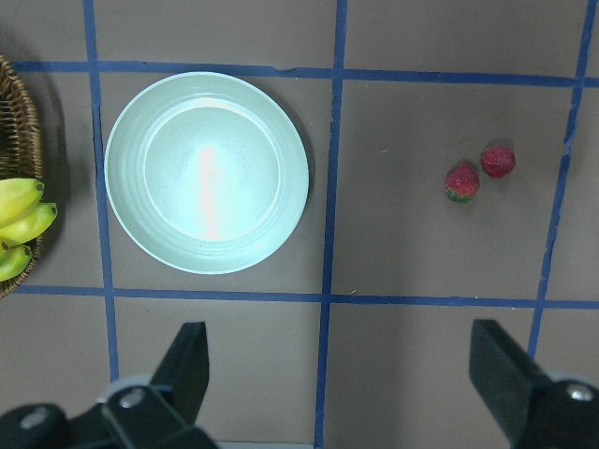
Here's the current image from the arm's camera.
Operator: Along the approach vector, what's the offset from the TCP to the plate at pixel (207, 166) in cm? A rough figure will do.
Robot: Still 29 centimetres.
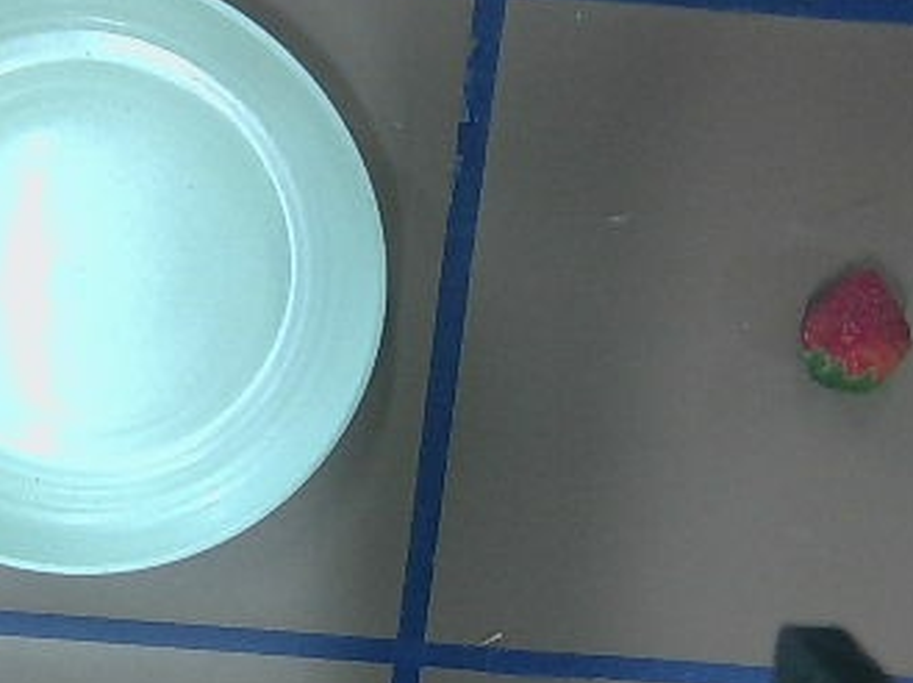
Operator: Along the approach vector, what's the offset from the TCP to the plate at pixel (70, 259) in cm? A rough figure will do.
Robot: Still 27 centimetres.
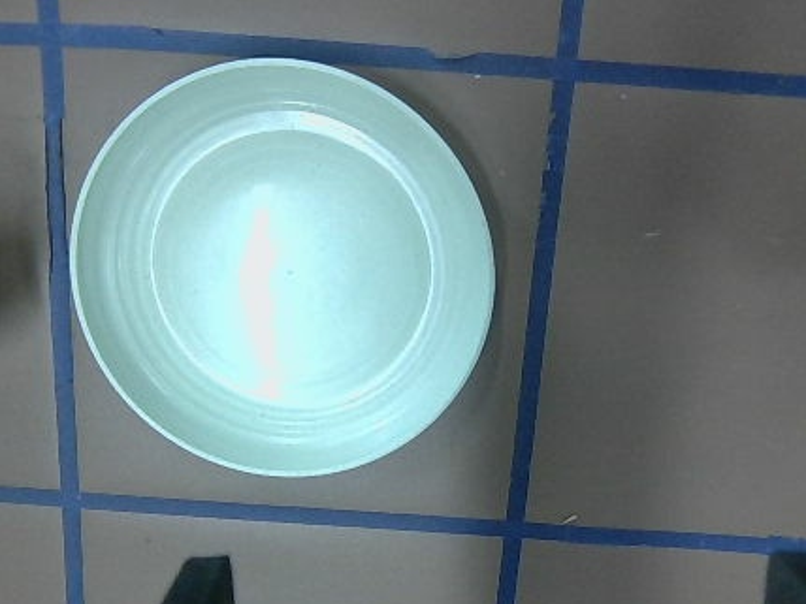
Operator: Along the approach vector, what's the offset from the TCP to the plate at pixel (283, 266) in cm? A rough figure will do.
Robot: Still 28 centimetres.
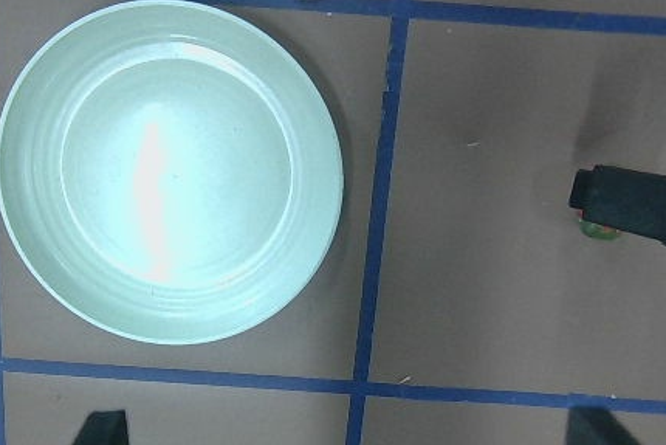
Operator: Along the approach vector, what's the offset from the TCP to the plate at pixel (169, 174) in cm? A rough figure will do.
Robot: Still 28 centimetres.
